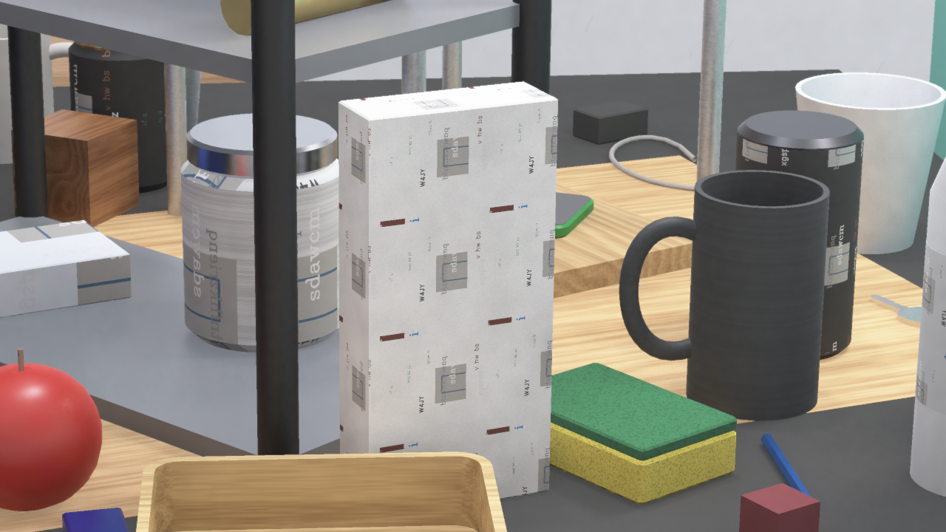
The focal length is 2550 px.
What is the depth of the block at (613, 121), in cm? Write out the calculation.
True span ~ 5.3 cm
Edge pixels: (572, 129), (647, 115)
Span in the image = sqrt((647 - 572)**2 + (129 - 115)**2) = 76 px
Distance = focal length * true span / span in the image = 2550 * 5.3 / 76 = 177.8 cm
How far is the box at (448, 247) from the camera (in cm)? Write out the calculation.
True span ~ 16.3 cm
Edge pixels: (448, 89), (448, 451)
Span in the image = 451 - 89 = 362 px
Distance = focal length * true span / span in the image = 2550 * 16.3 / 362 = 114.8 cm
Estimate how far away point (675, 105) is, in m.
1.857
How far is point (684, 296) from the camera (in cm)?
144.5
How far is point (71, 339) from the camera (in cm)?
133.3
